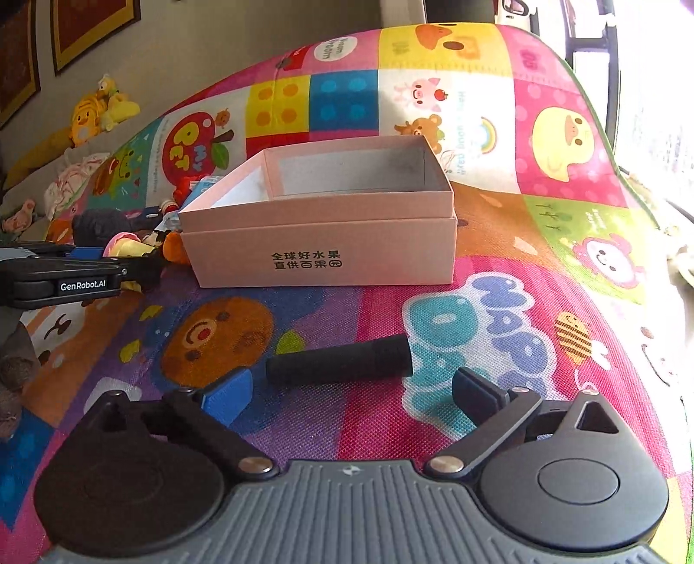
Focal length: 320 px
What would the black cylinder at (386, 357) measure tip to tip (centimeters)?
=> Approx. 7.3 cm
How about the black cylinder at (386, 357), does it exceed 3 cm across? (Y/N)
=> N
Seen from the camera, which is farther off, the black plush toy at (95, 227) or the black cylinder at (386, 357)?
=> The black plush toy
